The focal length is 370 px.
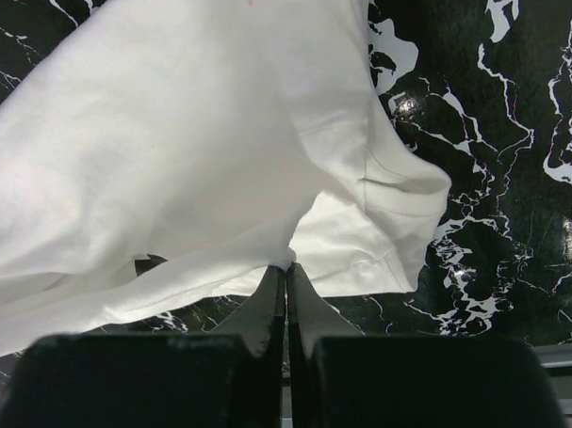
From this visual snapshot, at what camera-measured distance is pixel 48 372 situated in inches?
1.26

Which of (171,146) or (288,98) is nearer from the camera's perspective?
(288,98)

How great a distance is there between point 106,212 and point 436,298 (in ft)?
0.95

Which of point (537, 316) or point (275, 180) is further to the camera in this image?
point (537, 316)

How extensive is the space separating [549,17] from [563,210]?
134mm

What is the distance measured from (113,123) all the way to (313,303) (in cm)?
18.9

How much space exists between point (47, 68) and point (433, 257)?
0.29 m

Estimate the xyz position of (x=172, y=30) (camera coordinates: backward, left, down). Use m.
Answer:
(-0.185, 0.056, -0.092)

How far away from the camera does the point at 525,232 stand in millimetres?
263

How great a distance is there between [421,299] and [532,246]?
0.10 metres

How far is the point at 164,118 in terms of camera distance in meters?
0.22

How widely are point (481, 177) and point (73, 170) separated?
27.5 cm

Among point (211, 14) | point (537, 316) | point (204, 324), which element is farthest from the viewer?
point (204, 324)

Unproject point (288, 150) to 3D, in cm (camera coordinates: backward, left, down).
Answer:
(-22.1, -0.2, -3.8)

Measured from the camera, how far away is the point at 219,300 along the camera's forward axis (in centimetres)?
37.5

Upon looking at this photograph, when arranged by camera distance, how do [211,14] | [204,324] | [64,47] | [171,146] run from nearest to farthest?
[211,14] → [64,47] → [171,146] → [204,324]

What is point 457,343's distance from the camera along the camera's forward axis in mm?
33

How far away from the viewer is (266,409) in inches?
2.38

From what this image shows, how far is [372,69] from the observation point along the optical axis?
19.5 centimetres

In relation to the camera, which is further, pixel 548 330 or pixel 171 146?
pixel 548 330

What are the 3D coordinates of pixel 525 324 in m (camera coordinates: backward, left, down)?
(-0.345, -0.229, 0.106)

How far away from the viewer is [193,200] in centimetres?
27.0

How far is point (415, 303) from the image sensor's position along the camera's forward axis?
34.0 cm
